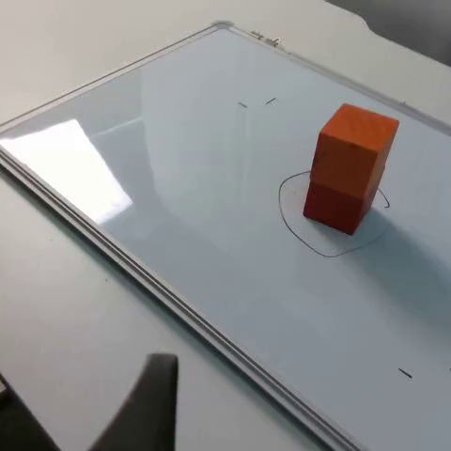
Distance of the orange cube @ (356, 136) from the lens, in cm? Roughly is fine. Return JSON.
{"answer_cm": 46}
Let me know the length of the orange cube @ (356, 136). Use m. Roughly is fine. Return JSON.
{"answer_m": 0.11}
